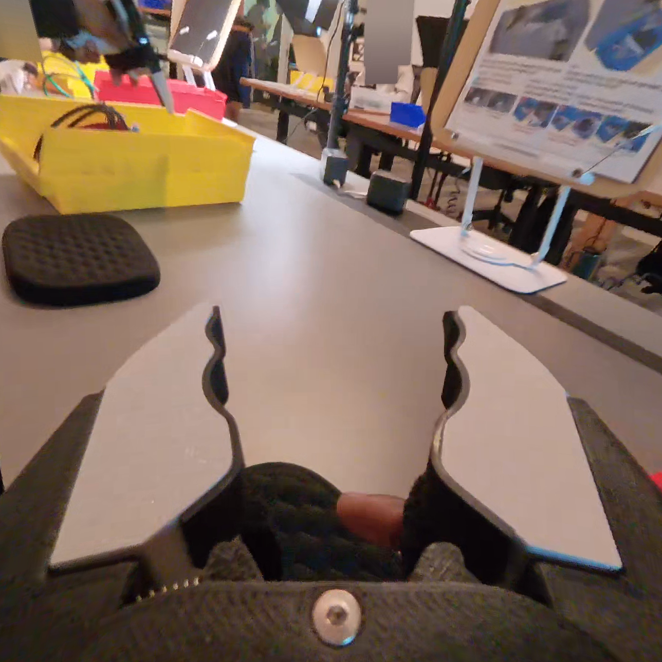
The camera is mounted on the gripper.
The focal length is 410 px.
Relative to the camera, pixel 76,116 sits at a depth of 0.623 meters.
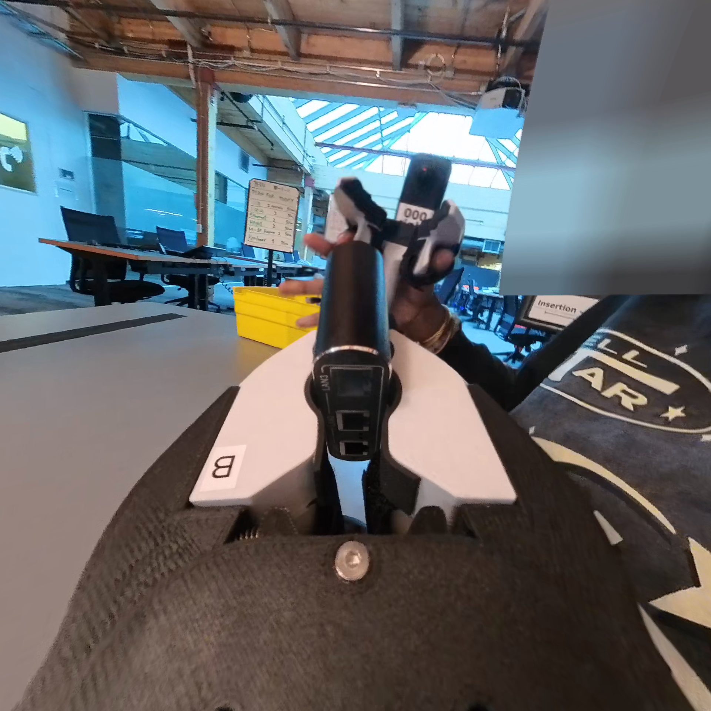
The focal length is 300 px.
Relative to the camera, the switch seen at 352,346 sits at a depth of 0.078 meters.
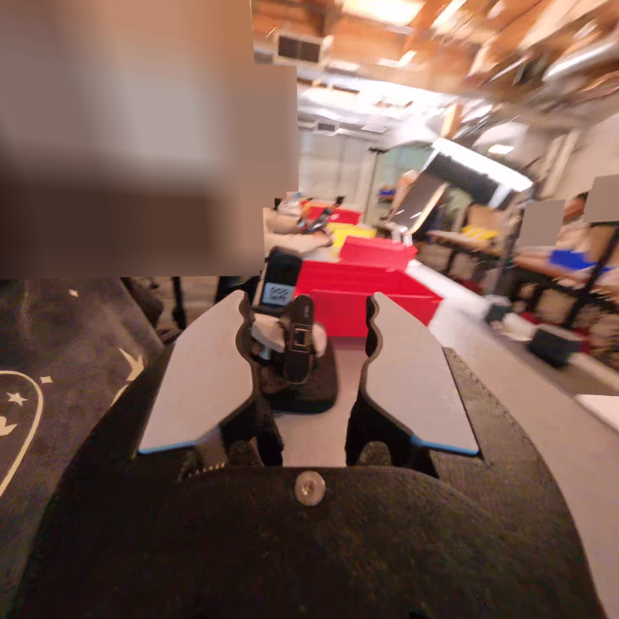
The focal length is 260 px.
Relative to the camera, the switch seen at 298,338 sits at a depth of 0.219 meters.
